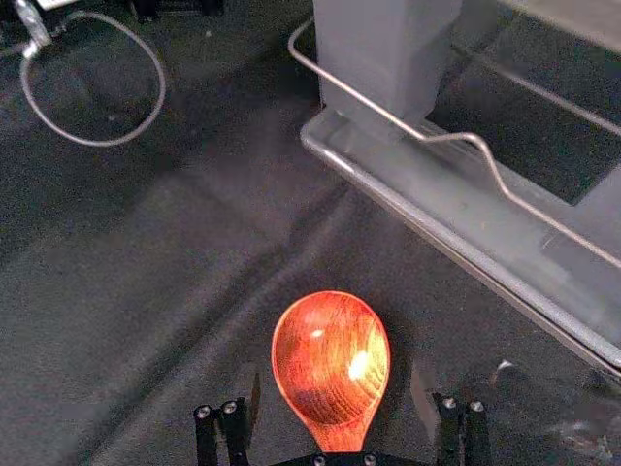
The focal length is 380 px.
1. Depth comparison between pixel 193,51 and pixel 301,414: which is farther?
Pixel 193,51
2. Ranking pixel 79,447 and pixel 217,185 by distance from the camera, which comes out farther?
Pixel 217,185
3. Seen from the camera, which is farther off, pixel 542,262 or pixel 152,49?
Pixel 152,49
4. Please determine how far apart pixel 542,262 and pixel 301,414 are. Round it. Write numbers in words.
Sixteen centimetres
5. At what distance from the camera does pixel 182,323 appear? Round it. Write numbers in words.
Twenty-four centimetres
